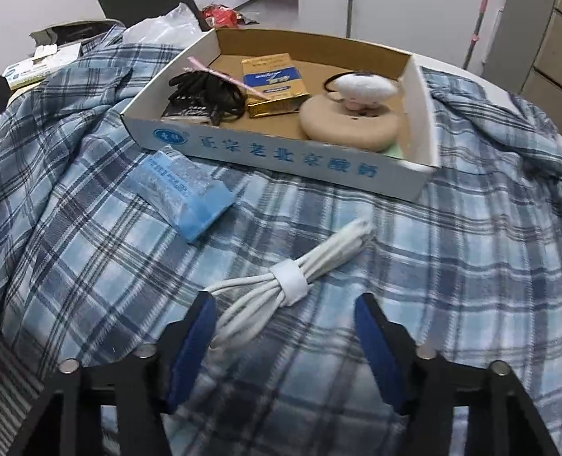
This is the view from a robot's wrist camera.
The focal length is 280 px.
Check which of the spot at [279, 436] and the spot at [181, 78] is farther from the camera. The spot at [181, 78].
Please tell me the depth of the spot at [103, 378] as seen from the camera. 61 millimetres.
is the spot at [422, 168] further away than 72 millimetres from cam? Yes.
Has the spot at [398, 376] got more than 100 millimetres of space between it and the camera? No.
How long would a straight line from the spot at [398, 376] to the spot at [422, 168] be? 134 millimetres.
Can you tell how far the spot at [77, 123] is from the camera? 228 millimetres.
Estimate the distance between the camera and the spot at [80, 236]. 178 millimetres.
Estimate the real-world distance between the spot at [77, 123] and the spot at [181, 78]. 136 millimetres.
